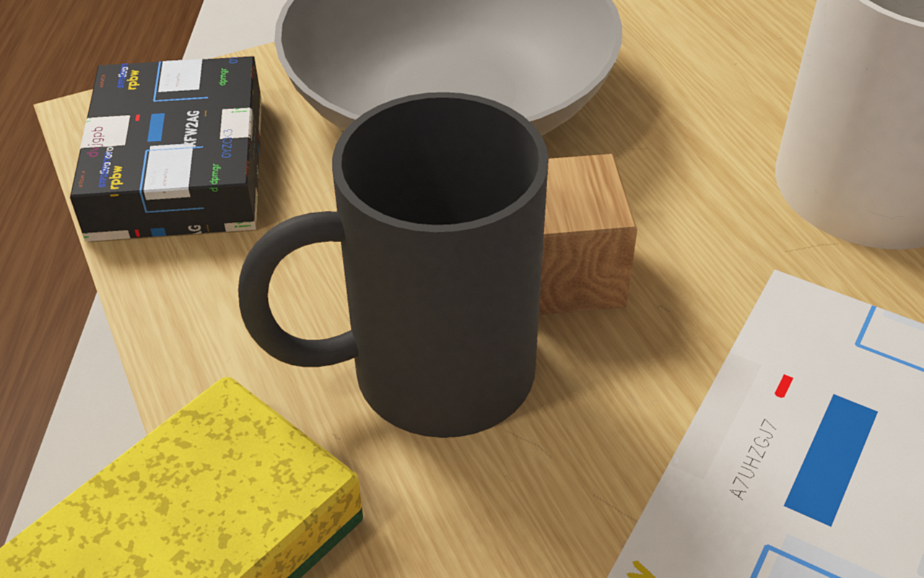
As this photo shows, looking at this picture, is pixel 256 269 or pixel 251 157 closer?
pixel 256 269

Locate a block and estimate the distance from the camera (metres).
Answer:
(586,236), 0.419 metres

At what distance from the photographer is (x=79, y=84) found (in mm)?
1655

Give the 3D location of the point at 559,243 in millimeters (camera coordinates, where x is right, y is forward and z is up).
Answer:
(36, 420, 17)

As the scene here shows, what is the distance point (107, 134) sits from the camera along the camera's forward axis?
1.598ft

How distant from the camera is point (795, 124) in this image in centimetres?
47.4

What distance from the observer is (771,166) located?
51.0cm

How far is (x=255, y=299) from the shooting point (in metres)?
0.368

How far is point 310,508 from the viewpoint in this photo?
0.358 m

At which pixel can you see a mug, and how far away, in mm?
[422,281], 350 mm

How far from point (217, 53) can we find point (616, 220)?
0.255 metres

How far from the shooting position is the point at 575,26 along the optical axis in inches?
21.56

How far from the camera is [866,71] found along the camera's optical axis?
0.423m

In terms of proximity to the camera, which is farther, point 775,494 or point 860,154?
point 860,154

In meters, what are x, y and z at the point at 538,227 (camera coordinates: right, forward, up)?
(0.024, 0.360, 0.019)

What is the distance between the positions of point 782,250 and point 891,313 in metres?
0.051

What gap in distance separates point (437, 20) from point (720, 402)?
0.855ft

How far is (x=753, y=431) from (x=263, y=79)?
11.64 inches

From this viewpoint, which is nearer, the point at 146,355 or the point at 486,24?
the point at 146,355
